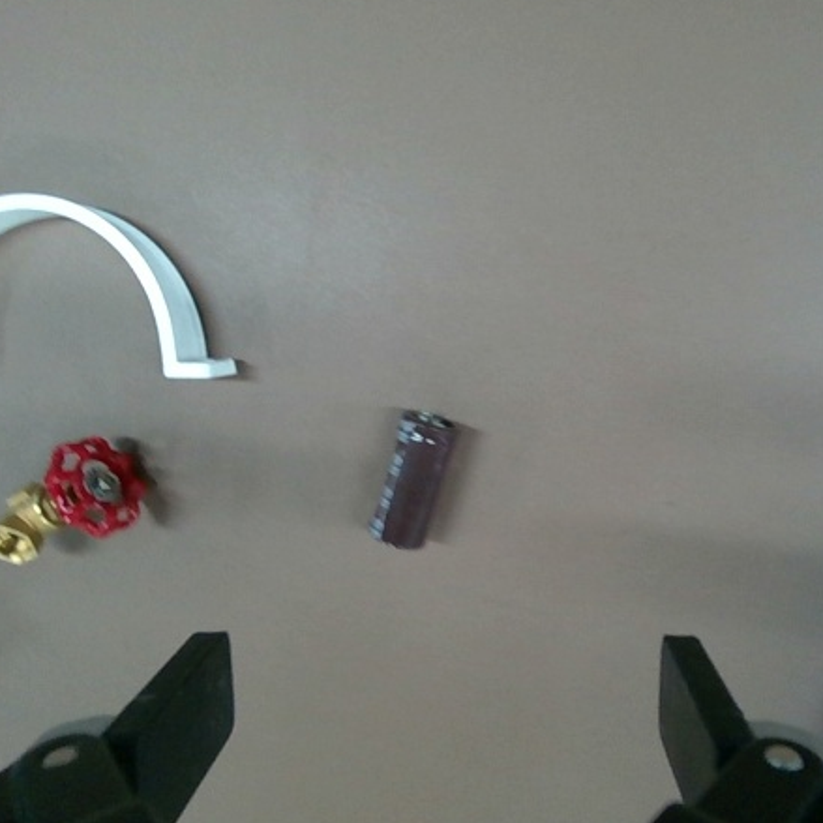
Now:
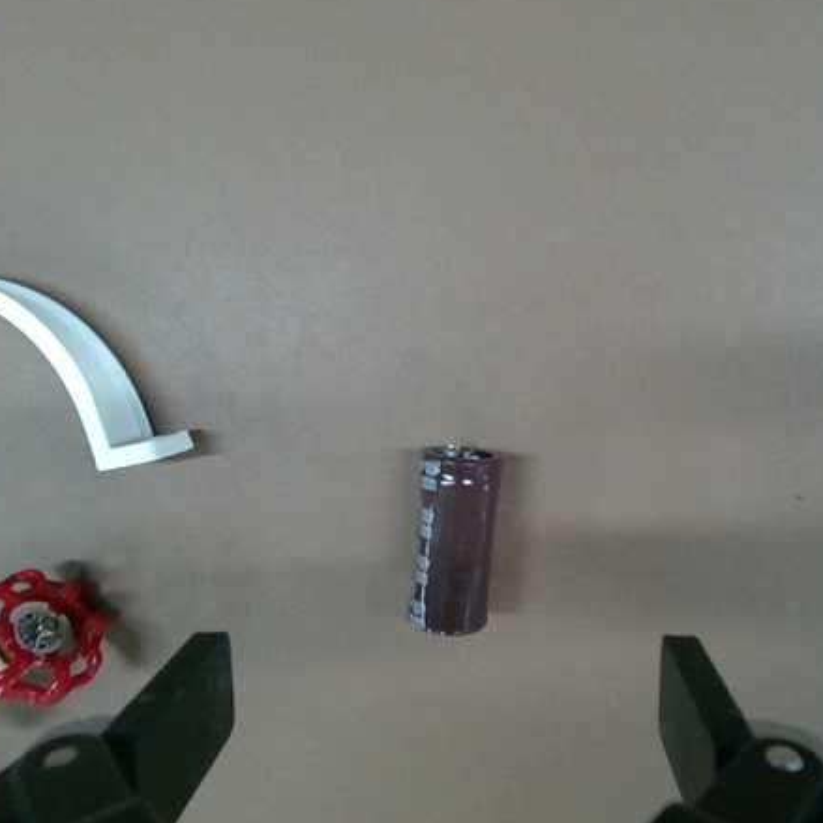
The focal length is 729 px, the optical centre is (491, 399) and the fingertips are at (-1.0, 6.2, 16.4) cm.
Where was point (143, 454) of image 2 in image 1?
[199, 371]
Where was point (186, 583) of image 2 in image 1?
[209, 472]
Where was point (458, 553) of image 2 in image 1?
[414, 491]
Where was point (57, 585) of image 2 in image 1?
[115, 453]
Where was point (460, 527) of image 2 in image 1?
[419, 473]
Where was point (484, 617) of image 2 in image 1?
[423, 541]
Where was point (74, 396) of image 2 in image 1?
[156, 317]
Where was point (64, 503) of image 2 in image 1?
[130, 394]
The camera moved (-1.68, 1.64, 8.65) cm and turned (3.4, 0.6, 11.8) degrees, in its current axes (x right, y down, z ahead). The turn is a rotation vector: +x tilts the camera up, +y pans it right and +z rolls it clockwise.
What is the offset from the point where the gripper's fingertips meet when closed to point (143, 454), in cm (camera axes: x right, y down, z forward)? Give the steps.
Match in image 1: (199, 371)
Lens distortion: small
With the camera's turn undone = (199, 371) rotated by (-3.4, -0.6, -11.8) degrees = (194, 475)
Disparity in x = 194 - 143 = 51 px
Pixels from centre = 194 - 491 = -297 px
Depth = (focal length * move right - pixels from centre * move ahead) / disparity = (729 * (-1.68) - (-297) * 8.65) / 51 = (-1224.72 - (-2569.05)) / 51 = 1344.33 / 51 = 26.4 cm
Right of the camera = (x - centre x) * depth / focal length = (143 - 491) * 26.4 / 729 = -12.6 cm
Down from the camera = (y - centre y) * depth / focal length = (454 - 399) * 26.4 / 729 = 2.0 cm
From the fingertips = (right, down, depth) - fingertips = (-12.6, 2.0, 26.4) - (-1.0, 6.2, 16.4) = (-11.6, -4.2, 10.0) cm
Between the fingers? no
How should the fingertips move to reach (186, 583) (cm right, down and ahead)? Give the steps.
Match in image 1: (209, 472)
Lens distortion: small
With the camera's turn undone = (209, 472) rotated by (-3.4, -0.6, -11.8) degrees = (223, 574)
Disparity in x = 223 - 186 = 37 px
Pixels from centre = 223 - 491 = -268 px
Depth = (focal length * move right - pixels from centre * move ahead) / disparity = (729 * (-1.68) - (-268) * 8.65) / 37 = (-1224.72 - (-2318.2)) / 37 = 1093.48 / 37 = 29.6 cm
Right of the camera = (x - centre x) * depth / focal length = (186 - 491) * 29.6 / 729 = -12.4 cm
Down from the camera = (y - centre y) * depth / focal length = (583 - 399) * 29.6 / 729 = 7.5 cm
From the fingertips = (right, down, depth) - fingertips = (-12.4, 7.5, 29.6) - (-1.0, 6.2, 16.4) = (-11.4, 1.3, 13.2) cm
Between the fingers? no
